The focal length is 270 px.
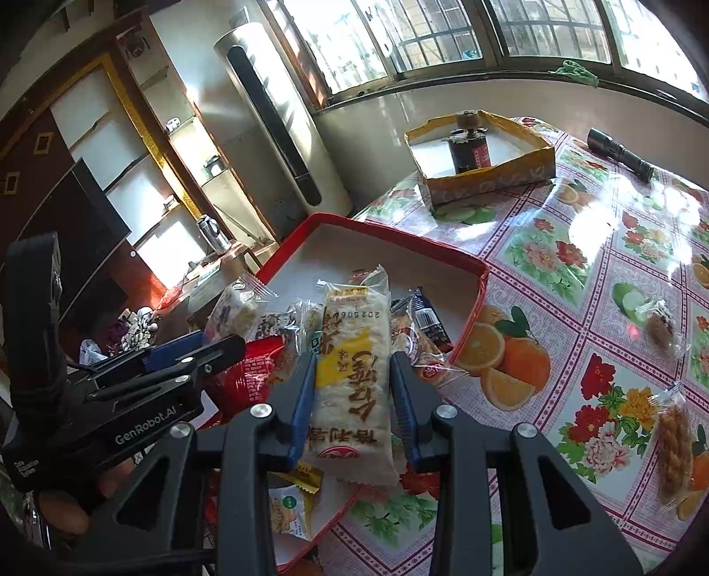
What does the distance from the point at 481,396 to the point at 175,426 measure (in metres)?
0.185

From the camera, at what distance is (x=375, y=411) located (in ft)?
0.335

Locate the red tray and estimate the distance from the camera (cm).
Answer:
[480, 283], 18.2 cm

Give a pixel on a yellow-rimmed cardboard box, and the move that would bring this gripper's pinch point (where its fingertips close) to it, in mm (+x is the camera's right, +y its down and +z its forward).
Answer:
(487, 181), offset (159, -167, 146)

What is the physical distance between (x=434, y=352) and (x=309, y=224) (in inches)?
8.05

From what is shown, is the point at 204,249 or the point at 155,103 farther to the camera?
the point at 204,249

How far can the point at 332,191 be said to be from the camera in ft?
6.267

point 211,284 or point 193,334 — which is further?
point 211,284

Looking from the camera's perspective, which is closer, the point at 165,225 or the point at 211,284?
the point at 211,284

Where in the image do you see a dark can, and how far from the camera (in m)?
[469, 150], 0.306 m

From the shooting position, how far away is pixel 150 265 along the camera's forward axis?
1.585 m

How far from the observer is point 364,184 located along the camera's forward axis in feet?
6.581

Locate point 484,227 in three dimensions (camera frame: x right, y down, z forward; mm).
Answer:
(138, -67, 255)

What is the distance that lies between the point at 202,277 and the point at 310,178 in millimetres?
995

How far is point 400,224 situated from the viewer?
315 millimetres

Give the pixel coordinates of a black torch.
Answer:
(621, 153)

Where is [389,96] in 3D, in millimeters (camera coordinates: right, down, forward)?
(213, -1110, 1247)

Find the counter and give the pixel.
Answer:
(553, 265)

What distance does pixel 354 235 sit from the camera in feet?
0.913

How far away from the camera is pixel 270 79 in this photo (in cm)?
130.5

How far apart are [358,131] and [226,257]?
123.6 cm

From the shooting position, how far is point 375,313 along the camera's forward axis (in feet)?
0.425

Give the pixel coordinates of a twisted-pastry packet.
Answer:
[671,443]
